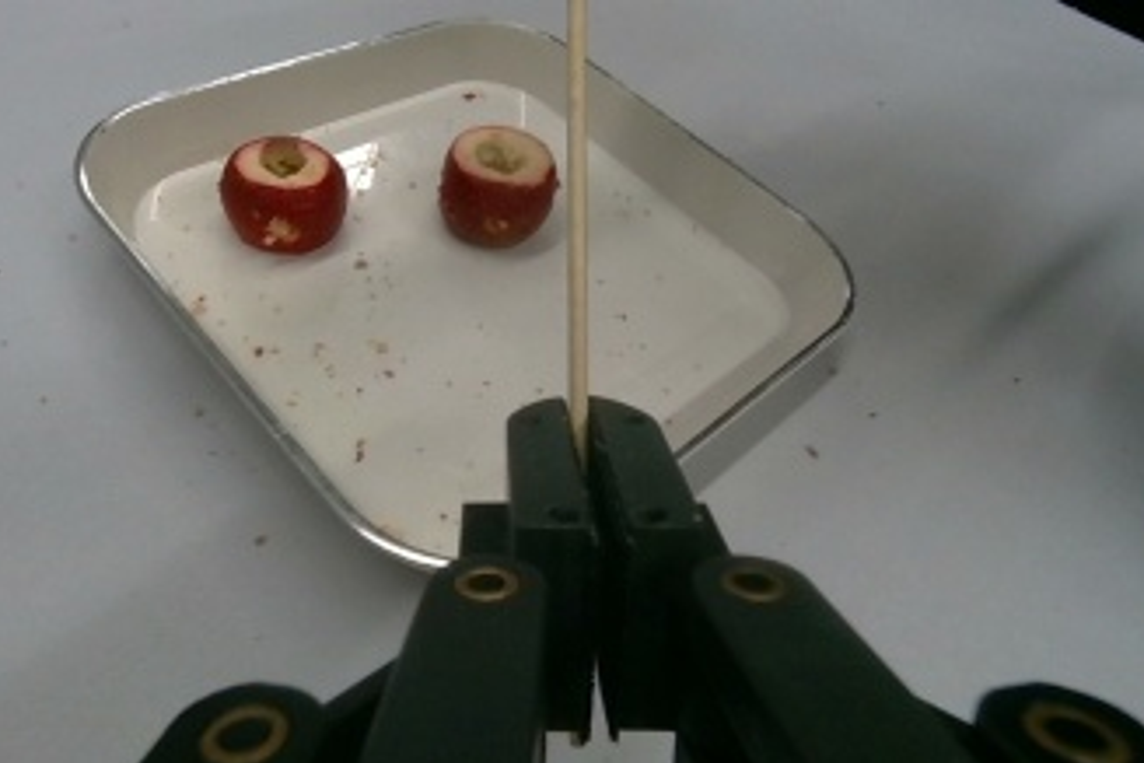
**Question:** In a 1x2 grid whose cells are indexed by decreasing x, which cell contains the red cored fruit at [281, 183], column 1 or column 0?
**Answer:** column 1

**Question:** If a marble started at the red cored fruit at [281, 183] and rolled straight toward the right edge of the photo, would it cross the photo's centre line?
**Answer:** yes

